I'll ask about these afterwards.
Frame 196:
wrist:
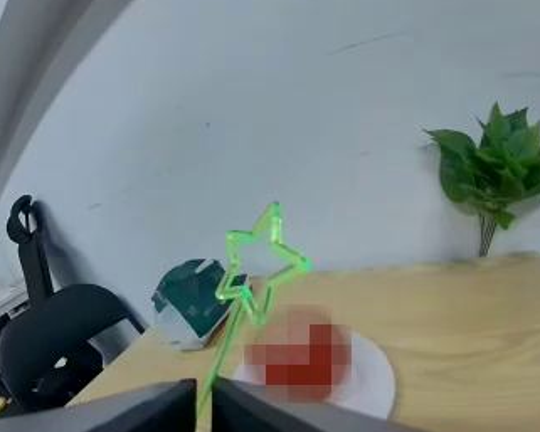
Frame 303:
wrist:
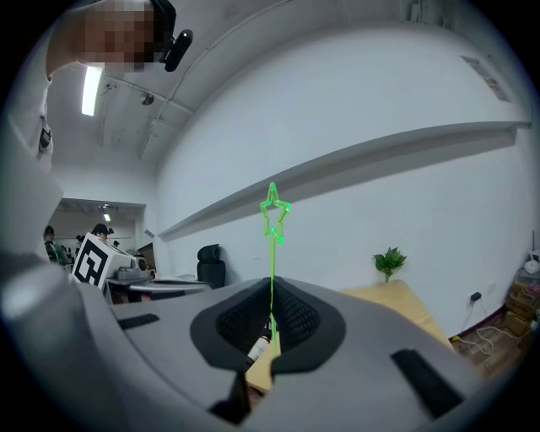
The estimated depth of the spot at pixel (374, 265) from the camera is 58.9 cm.
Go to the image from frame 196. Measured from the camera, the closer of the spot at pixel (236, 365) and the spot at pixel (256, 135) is the spot at pixel (236, 365).
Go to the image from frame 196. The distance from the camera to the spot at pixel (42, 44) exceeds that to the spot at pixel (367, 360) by 26.0 cm.
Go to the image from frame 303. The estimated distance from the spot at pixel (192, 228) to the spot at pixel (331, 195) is 163.8 cm.
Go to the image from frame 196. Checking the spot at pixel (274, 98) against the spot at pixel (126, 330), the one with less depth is the spot at pixel (274, 98).
